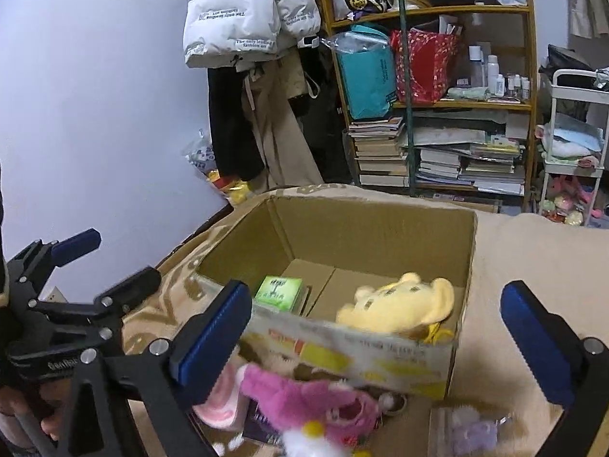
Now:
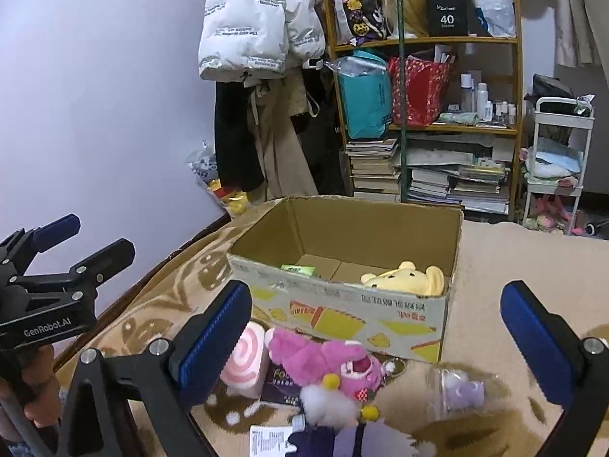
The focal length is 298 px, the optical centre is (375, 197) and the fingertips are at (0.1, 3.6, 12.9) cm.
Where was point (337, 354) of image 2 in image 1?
[320, 398]
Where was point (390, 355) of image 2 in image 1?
[388, 389]
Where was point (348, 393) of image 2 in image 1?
[334, 441]
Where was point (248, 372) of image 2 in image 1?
[225, 409]
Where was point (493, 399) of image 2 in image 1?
[507, 440]
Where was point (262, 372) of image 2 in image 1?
[242, 409]
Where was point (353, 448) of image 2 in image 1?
out of view
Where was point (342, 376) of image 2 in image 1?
[327, 423]
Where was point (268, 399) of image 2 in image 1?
[250, 435]
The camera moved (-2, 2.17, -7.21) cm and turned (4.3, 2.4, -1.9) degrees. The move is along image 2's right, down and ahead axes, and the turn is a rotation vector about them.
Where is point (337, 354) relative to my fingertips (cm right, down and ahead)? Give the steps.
In image 1: (320, 398)
Lens distortion: too large to triangulate
Depth: about 24.4 cm
Right of the camera: about -3.5 cm
Down from the camera: about 14.3 cm
From the fingertips = (right, down, depth) - fingertips = (-3.5, 14.3, 24.4) - (0.1, 3.6, 12.9) = (-3.6, 10.7, 11.5) cm
Is that point where the fingertips would close? no
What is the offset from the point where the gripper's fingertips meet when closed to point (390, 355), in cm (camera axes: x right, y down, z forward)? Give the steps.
In image 1: (388, 389)
Lens distortion: too large to triangulate
Depth: about 29.4 cm
Right of the camera: about 1.6 cm
Down from the camera: about 17.4 cm
From the fingertips = (right, down, depth) - fingertips = (1.6, 17.4, 29.4) - (0.1, 3.6, 12.9) = (1.5, 13.8, 16.5) cm
Is that point where the fingertips would close? no
